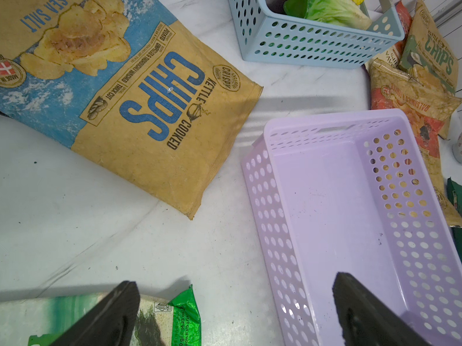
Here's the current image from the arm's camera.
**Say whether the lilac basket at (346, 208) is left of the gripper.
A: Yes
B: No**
B

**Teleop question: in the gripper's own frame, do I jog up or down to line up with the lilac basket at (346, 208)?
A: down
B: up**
A

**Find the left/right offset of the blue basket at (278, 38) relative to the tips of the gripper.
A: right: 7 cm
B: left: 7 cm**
A

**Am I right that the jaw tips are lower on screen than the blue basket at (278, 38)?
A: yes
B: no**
A

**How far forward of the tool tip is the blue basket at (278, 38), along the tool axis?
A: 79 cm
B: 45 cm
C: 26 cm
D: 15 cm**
C

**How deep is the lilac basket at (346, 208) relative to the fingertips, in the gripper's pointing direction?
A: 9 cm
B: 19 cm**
B

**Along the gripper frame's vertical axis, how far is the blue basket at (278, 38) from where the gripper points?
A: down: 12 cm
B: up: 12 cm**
B

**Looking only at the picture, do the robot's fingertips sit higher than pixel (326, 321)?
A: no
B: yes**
B

